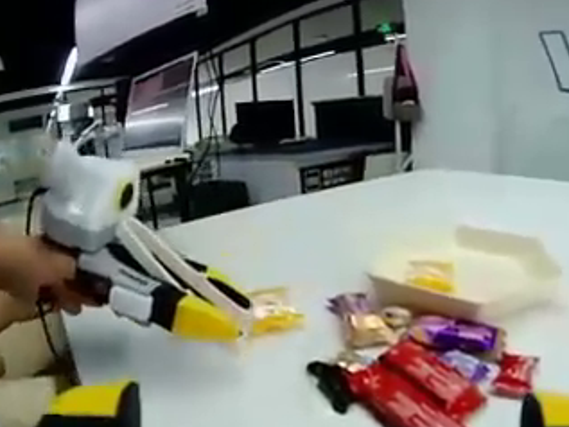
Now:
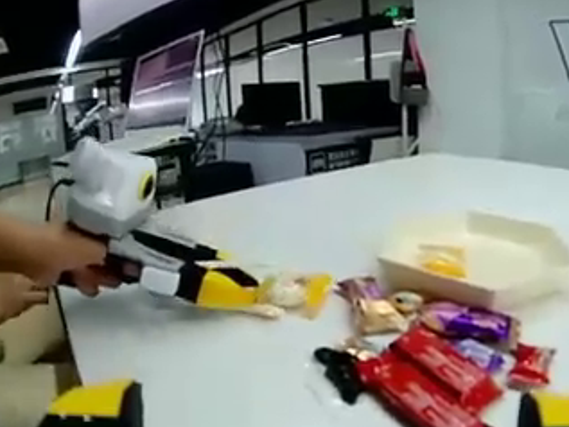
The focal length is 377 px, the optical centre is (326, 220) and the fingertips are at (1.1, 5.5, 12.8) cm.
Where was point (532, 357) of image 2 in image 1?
[516, 366]
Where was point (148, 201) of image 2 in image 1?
[128, 213]
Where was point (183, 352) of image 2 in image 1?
[181, 369]
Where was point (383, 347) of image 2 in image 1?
[372, 359]
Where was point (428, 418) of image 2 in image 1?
[414, 426]
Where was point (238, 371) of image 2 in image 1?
[233, 385]
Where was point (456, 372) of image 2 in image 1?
[442, 381]
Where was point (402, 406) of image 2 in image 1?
[390, 414]
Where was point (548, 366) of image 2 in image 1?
[531, 374]
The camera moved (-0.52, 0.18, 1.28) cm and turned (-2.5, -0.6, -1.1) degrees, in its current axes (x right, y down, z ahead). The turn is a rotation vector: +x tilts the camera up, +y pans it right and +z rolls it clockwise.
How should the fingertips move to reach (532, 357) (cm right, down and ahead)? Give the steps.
Same point in image 1: (516, 366)
Lens distortion: too large to triangulate
Estimated depth ~ 21.3 cm
Right of the camera ~ 13.7 cm
Down from the camera ~ 9.2 cm
Offset = (right, down, depth) - fingertips = (13.7, 9.2, 21.3) - (1.1, 5.5, 12.8) = (12.6, 3.7, 8.5) cm
Between the fingers? no
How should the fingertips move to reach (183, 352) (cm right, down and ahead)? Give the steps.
Same point in image 1: (181, 369)
Lens distortion: too large to triangulate
Estimated depth ~ 26.4 cm
Right of the camera ~ -11.0 cm
Down from the camera ~ 10.2 cm
Offset = (right, down, depth) - fingertips = (-11.0, 10.2, 26.4) - (1.1, 5.5, 12.8) = (-12.1, 4.7, 13.6) cm
Between the fingers? no
